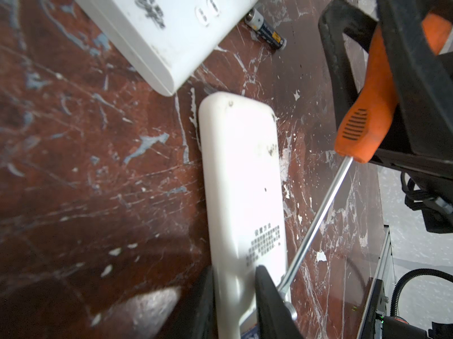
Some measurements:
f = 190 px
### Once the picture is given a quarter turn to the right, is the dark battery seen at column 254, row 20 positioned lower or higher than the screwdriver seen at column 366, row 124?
higher

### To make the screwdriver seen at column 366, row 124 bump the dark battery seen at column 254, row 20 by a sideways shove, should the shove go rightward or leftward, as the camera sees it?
leftward

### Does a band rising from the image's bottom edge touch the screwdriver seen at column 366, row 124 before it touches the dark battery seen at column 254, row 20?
yes

